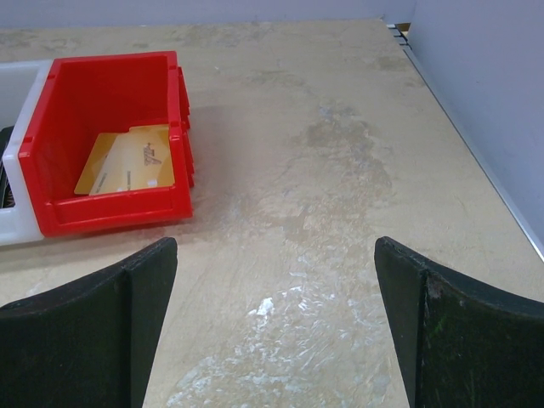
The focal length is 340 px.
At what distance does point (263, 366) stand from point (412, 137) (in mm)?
302

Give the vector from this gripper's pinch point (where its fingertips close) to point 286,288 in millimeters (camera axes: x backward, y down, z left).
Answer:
(-124, 50, -8)

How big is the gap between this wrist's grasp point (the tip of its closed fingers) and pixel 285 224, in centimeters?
16.2

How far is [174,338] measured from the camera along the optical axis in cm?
24.7

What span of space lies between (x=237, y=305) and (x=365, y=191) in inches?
6.68

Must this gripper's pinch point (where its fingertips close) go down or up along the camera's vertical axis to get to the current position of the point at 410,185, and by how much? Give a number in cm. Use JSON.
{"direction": "up", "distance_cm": 3.9}

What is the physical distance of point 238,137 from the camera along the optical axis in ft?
1.26

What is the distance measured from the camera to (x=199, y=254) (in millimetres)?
291

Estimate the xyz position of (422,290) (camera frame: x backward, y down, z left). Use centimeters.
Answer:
(-10.2, 2.5, -4.4)

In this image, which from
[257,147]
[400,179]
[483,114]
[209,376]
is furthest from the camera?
[483,114]

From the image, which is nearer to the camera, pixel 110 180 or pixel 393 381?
pixel 393 381

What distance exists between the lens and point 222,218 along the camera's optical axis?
314 mm

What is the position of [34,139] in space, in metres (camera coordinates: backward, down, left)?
(-0.257, -0.054, 0.190)

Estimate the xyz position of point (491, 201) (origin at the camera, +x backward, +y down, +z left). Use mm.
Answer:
(-335, -7, -217)

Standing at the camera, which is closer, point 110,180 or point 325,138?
point 110,180

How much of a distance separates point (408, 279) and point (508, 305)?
3.9 centimetres

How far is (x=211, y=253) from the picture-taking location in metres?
0.29

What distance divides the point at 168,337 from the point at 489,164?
16.00 inches

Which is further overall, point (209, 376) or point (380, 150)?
point (380, 150)

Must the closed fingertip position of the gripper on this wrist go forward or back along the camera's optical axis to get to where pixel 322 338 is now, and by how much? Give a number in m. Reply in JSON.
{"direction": "forward", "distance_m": 0.101}

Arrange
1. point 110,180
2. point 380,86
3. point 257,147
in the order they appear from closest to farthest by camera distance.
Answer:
point 110,180, point 257,147, point 380,86

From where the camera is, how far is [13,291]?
26.5 cm

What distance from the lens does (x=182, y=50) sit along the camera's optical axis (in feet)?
1.64

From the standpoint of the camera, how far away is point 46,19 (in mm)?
530

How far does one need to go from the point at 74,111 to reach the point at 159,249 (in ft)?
0.93

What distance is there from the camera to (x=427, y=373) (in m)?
0.10

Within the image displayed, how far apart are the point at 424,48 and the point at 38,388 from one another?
62.9 centimetres
